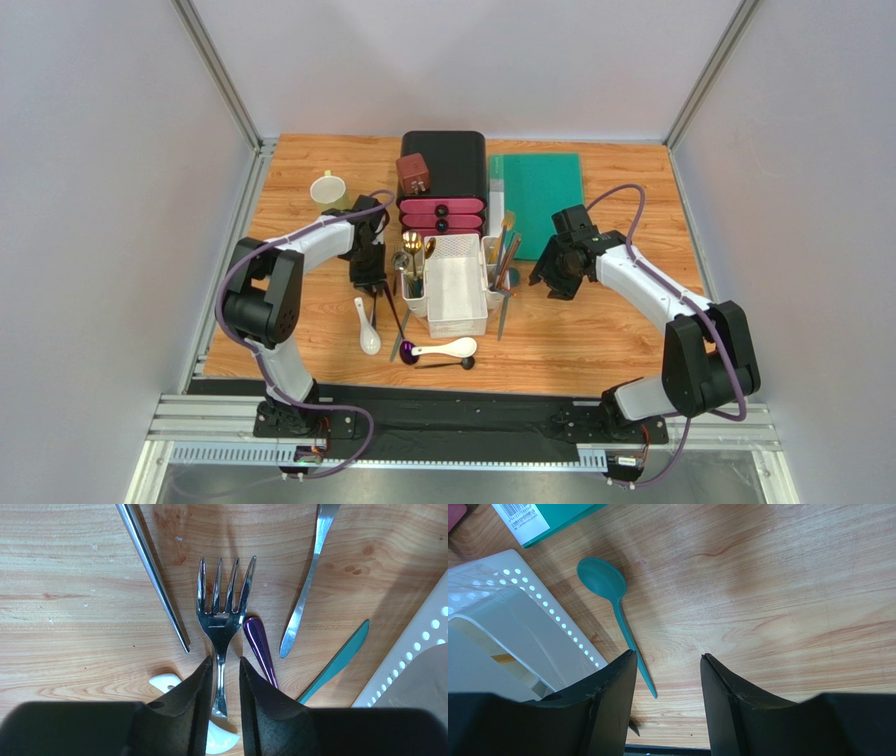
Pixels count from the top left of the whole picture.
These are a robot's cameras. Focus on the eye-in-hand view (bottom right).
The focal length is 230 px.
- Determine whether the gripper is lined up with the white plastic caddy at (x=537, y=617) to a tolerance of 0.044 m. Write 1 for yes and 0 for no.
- 0
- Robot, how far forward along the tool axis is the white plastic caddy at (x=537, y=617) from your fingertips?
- Close to 3.6 cm.
